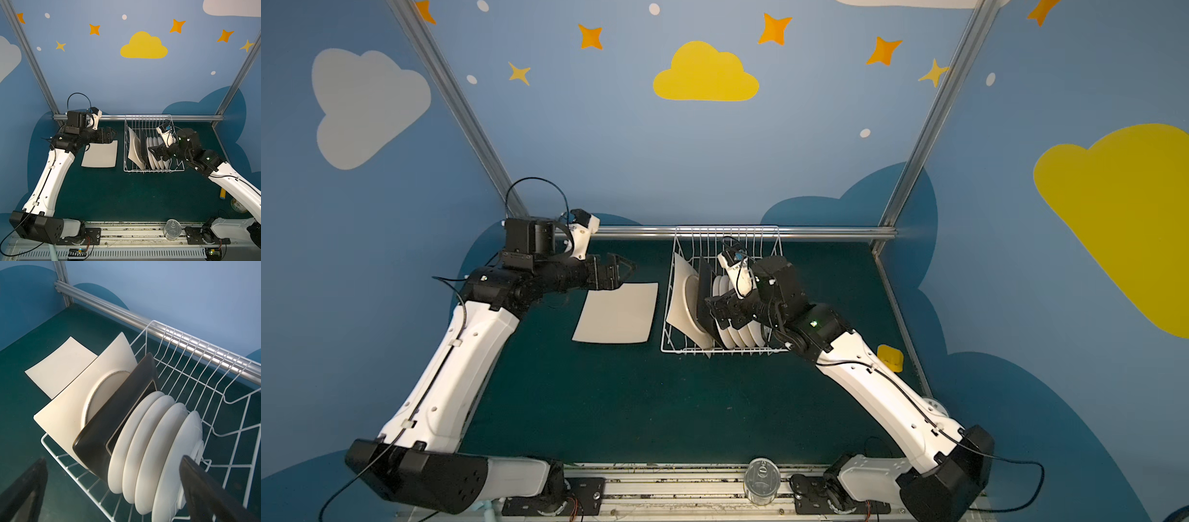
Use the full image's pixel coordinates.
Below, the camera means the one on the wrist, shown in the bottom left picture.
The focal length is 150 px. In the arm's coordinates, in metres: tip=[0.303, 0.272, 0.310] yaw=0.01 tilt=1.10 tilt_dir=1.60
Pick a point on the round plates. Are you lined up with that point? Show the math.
Round plates: at (148, 441)
Where the gripper would land if lowered vertically: (113, 481)
Offset right in the image ≈ 0.055 m
Offset up in the image ≈ 0.042 m
Image right, in the arm's axes = (cos(yaw), sin(yaw)) = (cos(0.01), sin(0.01)) = (1.000, 0.010)
Image up, in the arm's axes = (-sin(yaw), cos(yaw)) = (-0.010, 1.000)
Move = offset right × image right + offset up × image up = 0.055 × (1.000, 0.010) + 0.042 × (-0.010, 1.000) = (0.055, 0.043) m
Target = tip + move = (0.303, 0.272) + (0.055, 0.043) = (0.358, 0.315) m
Distance to move = √(0.055² + 0.043²) = 0.070 m
Lined up (within 0.02 m)? 0.070 ≥ 0.02, so no
